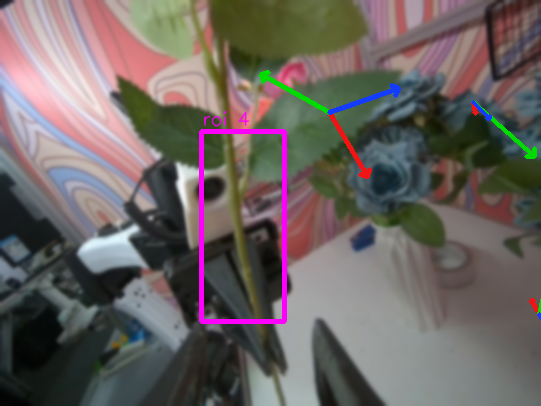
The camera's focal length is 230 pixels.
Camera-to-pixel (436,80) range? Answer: About 26.9 cm
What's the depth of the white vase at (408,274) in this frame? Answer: About 41.6 cm
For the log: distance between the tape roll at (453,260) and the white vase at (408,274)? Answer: About 18.3 cm
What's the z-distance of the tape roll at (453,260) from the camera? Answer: About 51.4 cm
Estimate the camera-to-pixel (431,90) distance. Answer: About 26.5 cm
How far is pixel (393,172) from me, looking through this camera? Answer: About 27.2 cm
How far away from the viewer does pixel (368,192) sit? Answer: About 28.3 cm
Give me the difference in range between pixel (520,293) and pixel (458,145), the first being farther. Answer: About 17.1 cm
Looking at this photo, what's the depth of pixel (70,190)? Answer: About 61.3 cm
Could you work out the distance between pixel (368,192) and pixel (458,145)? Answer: About 11.4 cm
